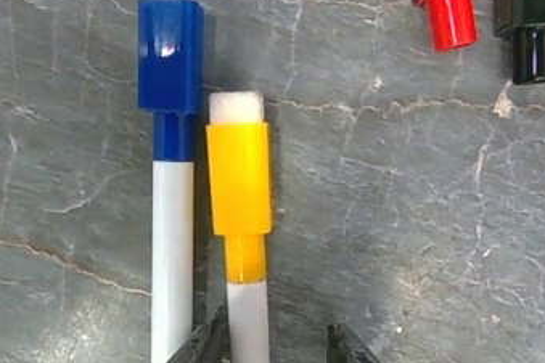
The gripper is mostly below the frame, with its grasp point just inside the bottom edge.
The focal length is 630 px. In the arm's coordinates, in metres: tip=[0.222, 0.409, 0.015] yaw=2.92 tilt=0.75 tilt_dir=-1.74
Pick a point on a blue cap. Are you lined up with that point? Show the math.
Blue cap: pixel (169, 23)
Going straight down, the gripper lands at: (273, 345)
Gap right in the picture ≈ -0.021 m
Gap up in the picture ≈ 0.070 m
Picture right, in the arm's axes = (cos(yaw), sin(yaw)) = (cos(2.92), sin(2.92)) = (-0.976, 0.220)
Picture up, in the arm's axes = (-sin(yaw), cos(yaw)) = (-0.220, -0.976)
Move = gap right · picture right + gap up · picture up = -0.021 · (-0.976, 0.220) + 0.070 · (-0.220, -0.976) = (0.005, -0.073) m
Goal = tip + move = (0.222, 0.409) + (0.005, -0.073) = (0.227, 0.336) m
Distance to move = √(0.005² + (-0.073)²) = 0.073 m
Lined up (within 0.02 m)? 0.073 ≥ 0.02, so no
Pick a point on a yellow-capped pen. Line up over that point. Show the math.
Yellow-capped pen: pixel (237, 132)
Going straight down, the gripper lands at: (273, 345)
Gap right in the picture ≈ -0.007 m
Gap up in the picture ≈ 0.049 m
Picture right, in the arm's axes = (cos(yaw), sin(yaw)) = (cos(2.92), sin(2.92)) = (-0.976, 0.220)
Picture up, in the arm's axes = (-sin(yaw), cos(yaw)) = (-0.220, -0.976)
Move = gap right · picture right + gap up · picture up = -0.007 · (-0.976, 0.220) + 0.049 · (-0.220, -0.976) = (-0.004, -0.049) m
Goal = tip + move = (0.222, 0.409) + (-0.004, -0.049) = (0.218, 0.360) m
Distance to move = √((-0.004)² + (-0.049)²) = 0.049 m
Lined up to begin with (within 0.02 m)? 0.049 ≥ 0.02, so no
